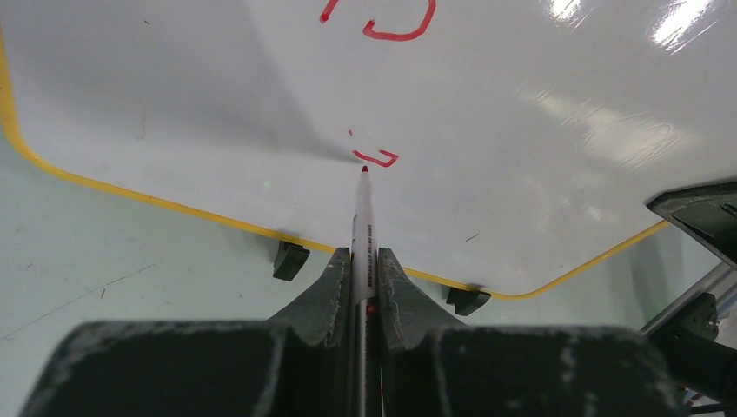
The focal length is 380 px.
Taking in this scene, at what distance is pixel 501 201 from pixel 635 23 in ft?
0.345

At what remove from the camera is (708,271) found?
49.2 centimetres

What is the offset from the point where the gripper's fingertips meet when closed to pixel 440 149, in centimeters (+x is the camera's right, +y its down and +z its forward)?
(3.6, -4.8, 3.6)

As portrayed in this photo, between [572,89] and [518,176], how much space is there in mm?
54

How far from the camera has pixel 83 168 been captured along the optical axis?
0.185m

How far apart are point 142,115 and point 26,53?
0.042 m

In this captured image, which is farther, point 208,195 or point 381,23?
point 208,195

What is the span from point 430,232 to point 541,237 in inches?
2.95

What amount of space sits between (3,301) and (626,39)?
12.76 inches

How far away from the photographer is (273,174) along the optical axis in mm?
194

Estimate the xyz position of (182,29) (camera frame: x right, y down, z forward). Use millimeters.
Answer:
(-69, -66, 136)

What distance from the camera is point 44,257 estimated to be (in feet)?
0.673

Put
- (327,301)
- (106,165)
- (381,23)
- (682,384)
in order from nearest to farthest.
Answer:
(327,301) < (381,23) < (106,165) < (682,384)

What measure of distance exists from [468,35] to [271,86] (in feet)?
0.266

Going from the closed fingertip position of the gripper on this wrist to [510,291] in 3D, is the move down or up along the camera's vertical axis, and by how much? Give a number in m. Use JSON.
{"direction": "down", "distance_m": 0.048}

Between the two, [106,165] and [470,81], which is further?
[106,165]

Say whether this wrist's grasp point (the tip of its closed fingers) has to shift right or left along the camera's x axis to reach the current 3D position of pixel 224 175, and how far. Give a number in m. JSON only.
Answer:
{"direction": "left", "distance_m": 0.074}

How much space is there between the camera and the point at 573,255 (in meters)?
0.264

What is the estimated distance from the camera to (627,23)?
0.139 meters

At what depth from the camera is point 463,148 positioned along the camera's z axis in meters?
0.186

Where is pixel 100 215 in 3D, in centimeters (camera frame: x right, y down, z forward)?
(-15.6, 0.4, 21.4)

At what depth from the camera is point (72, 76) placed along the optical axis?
0.148m

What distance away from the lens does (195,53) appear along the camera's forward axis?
0.469 feet

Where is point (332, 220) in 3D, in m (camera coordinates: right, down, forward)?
(-0.023, 0.007, 0.226)

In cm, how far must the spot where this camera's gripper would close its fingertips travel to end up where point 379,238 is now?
9.3

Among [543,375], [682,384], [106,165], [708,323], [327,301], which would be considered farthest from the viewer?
[708,323]

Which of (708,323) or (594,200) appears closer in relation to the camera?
(594,200)
